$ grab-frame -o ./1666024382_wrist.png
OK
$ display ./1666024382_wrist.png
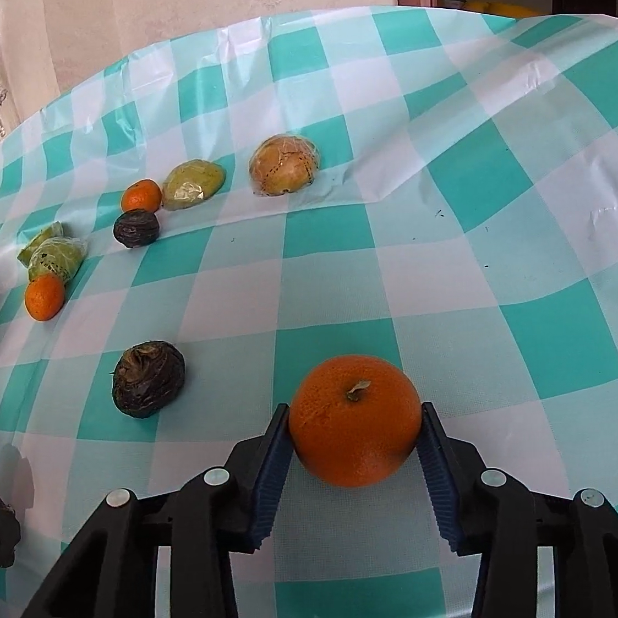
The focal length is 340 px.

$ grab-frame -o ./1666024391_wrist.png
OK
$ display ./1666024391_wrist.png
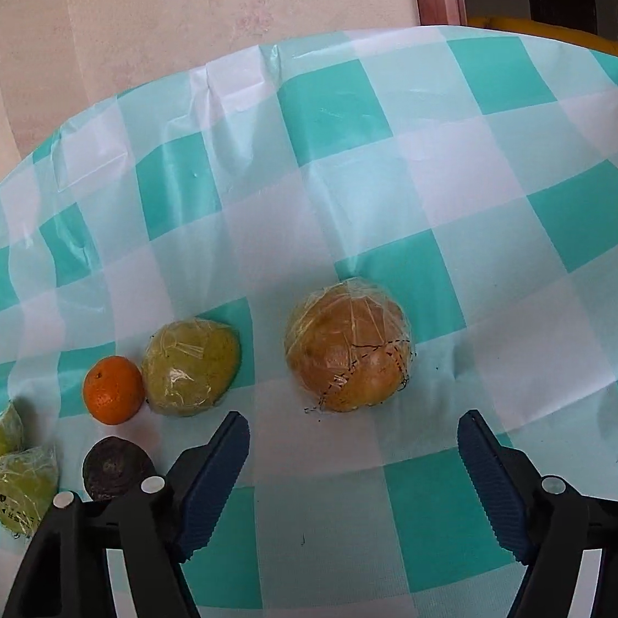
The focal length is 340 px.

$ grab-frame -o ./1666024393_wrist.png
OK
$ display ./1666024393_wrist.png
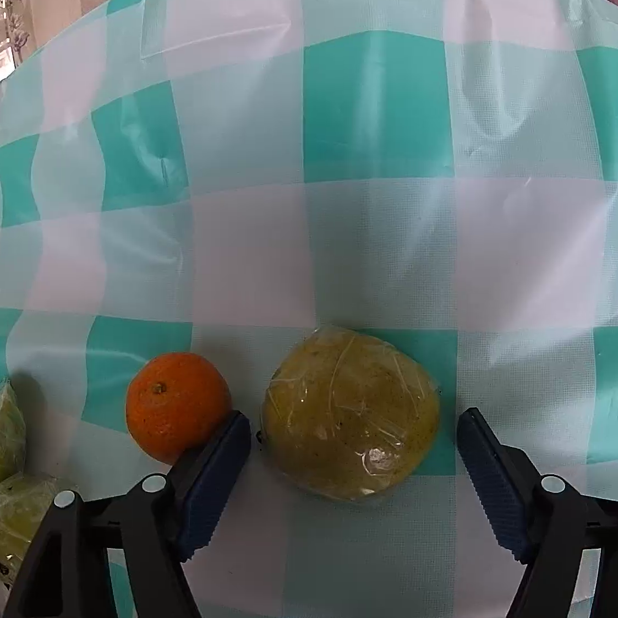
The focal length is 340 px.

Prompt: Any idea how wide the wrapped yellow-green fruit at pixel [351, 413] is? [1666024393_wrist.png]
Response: Looks like 5.6cm.

